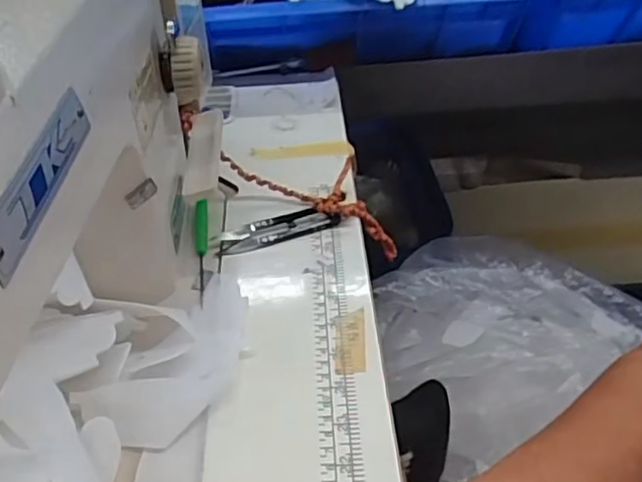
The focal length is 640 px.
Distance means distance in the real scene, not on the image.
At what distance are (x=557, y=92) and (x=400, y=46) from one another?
0.23m

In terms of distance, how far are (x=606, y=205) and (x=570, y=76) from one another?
1.824 ft

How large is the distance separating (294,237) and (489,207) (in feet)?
2.80

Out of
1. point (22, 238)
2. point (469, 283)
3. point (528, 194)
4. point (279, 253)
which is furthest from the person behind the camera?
point (528, 194)

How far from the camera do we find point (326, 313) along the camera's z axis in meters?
0.43

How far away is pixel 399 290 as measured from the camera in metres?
0.71

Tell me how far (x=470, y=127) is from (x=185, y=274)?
978 mm

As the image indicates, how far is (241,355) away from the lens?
1.311ft

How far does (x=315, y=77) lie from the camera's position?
0.68 meters

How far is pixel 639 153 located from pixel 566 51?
0.75 meters

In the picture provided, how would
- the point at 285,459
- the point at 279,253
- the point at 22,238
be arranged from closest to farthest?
1. the point at 22,238
2. the point at 285,459
3. the point at 279,253

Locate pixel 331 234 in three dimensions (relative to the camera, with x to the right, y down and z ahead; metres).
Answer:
(0.007, -0.005, 0.487)

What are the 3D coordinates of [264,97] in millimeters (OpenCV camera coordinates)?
(-59, -148, 651)

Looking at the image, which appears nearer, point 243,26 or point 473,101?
point 243,26

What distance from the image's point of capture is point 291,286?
1.467 ft

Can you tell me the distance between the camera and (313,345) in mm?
409

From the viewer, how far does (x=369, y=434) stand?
14.15 inches

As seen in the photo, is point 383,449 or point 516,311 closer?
point 383,449

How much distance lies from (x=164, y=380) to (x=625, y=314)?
688 millimetres

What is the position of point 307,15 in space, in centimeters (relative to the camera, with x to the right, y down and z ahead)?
(-1.4, -22.8, 63.8)

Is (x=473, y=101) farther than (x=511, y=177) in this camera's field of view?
No

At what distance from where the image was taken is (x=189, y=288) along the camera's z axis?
446 mm

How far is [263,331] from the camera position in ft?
1.37
